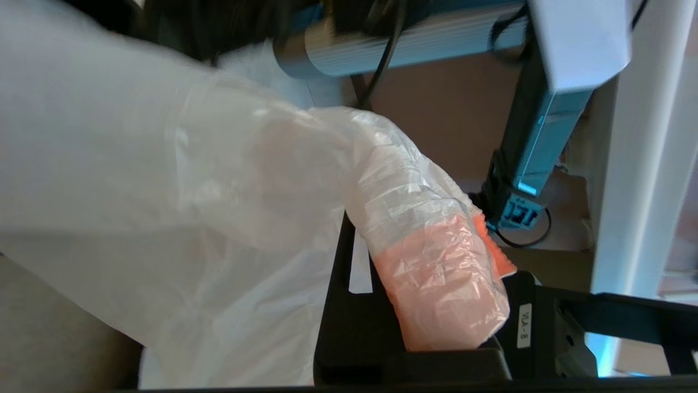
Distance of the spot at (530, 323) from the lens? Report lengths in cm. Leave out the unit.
24.7
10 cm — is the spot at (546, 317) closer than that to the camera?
no
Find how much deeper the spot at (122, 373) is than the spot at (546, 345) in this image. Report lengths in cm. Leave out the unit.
32.2
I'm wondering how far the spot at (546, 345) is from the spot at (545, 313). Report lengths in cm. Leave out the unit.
2.4
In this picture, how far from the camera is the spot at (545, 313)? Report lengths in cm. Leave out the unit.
25.0
